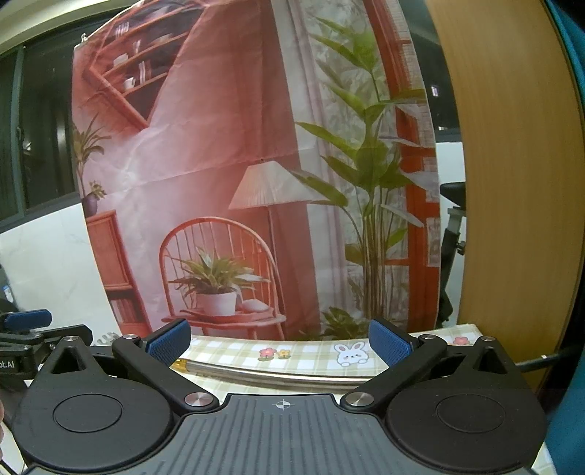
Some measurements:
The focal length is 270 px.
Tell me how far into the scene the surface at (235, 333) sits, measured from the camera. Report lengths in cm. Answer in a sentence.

The distance between the lens and the surface at (235, 333) is 90.9 centimetres.

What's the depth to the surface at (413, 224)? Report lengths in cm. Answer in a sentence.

From the lens, the surface at (413, 224) is about 70.5 centimetres away.

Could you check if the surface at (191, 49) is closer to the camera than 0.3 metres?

No

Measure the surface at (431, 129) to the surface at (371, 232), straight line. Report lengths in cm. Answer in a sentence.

Measured point to point, the surface at (431, 129) and the surface at (371, 232) are 34.5 centimetres apart.

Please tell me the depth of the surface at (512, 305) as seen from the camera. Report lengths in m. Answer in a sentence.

The camera is separated from the surface at (512, 305) by 0.420 metres.

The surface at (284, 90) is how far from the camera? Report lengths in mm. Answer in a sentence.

The distance from the camera to the surface at (284, 90) is 645 millimetres.

